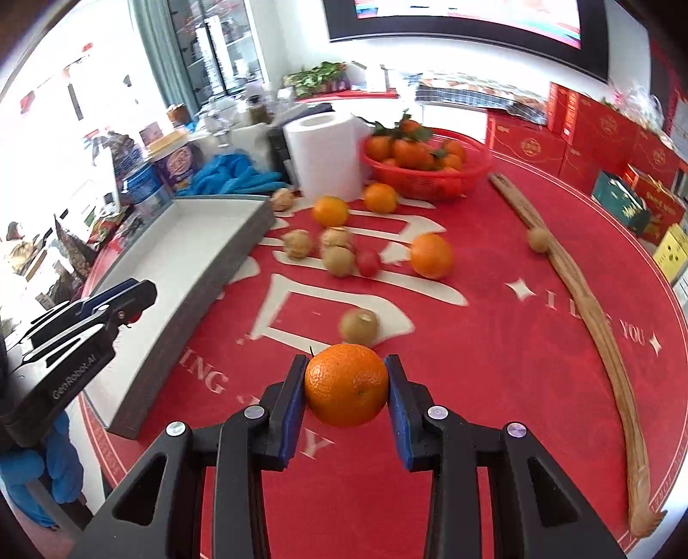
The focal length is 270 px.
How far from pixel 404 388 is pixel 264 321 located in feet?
0.493

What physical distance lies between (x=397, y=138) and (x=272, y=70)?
1.936 metres

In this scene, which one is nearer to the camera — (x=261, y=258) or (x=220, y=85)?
(x=261, y=258)

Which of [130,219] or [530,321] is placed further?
[130,219]

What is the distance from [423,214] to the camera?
26.7 centimetres

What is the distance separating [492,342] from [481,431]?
119mm

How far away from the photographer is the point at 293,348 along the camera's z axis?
19.2 cm

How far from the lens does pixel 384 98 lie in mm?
1254

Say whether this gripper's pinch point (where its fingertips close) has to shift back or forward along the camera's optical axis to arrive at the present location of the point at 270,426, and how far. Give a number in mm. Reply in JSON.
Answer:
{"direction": "back", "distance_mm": 58}

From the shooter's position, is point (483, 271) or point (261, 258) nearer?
point (483, 271)

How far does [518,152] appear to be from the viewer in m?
0.952

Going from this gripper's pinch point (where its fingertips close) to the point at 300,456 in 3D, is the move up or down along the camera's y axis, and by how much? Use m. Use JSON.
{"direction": "down", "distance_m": 0.065}

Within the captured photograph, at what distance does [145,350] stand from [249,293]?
128 millimetres

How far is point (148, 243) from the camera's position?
31.3 centimetres

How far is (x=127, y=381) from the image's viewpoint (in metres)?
0.185

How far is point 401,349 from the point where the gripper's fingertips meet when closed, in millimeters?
62

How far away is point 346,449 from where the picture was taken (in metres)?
0.143

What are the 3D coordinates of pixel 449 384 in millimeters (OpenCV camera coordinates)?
(68, 59, 158)

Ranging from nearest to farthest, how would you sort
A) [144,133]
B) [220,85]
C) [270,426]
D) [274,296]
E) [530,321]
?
[270,426] → [530,321] → [274,296] → [144,133] → [220,85]

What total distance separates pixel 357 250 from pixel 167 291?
215 mm

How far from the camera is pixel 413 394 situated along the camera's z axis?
0.285ft

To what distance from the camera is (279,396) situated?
0.086 meters

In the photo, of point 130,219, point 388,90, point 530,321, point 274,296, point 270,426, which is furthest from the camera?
point 388,90

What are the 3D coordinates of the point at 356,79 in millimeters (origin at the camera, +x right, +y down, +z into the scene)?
(70, -1471, 1380)

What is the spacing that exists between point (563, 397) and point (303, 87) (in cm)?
210.4

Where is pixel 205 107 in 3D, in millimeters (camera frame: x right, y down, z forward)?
(-205, -270, 274)

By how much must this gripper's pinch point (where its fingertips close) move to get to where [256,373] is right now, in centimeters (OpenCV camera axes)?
(-6.8, 2.2, 5.3)
